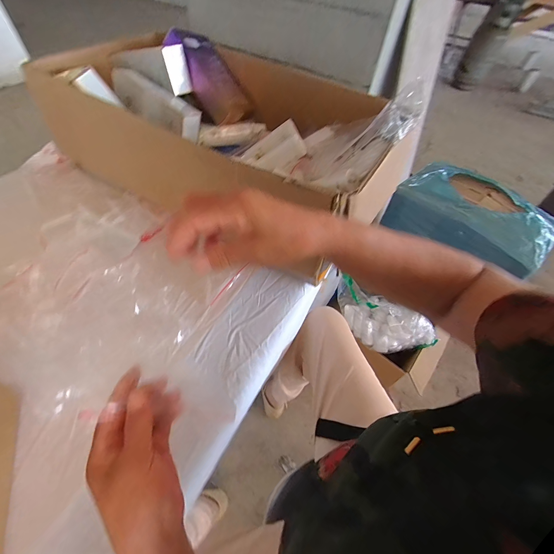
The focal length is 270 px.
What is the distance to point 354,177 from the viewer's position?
414mm

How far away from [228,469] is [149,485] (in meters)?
0.773

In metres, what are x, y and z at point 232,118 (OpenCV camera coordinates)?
(-0.105, -0.370, 0.627)

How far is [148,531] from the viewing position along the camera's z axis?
201mm

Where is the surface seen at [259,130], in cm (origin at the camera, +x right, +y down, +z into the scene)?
(-4.2, -35.7, 65.4)

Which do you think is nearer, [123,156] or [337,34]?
[123,156]

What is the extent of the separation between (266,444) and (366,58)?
3.749ft

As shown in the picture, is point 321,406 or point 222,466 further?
point 222,466

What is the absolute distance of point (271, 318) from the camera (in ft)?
1.584

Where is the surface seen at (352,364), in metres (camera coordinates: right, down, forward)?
(0.163, 0.187, 0.577)

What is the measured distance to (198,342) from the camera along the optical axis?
442mm

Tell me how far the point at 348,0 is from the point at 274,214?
731mm

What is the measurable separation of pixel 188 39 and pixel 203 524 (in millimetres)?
1113

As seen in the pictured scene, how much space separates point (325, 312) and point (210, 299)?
0.295 metres

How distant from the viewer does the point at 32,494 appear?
319 mm

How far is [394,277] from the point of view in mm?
278

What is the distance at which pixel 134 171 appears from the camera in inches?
21.91

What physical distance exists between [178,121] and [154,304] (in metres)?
0.354

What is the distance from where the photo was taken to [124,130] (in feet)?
1.630

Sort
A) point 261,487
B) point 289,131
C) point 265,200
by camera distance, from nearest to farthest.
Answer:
point 265,200
point 289,131
point 261,487

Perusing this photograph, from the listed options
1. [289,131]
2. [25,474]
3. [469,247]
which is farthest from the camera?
[469,247]

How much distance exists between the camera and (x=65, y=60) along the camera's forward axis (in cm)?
63.5

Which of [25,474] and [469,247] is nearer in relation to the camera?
[25,474]
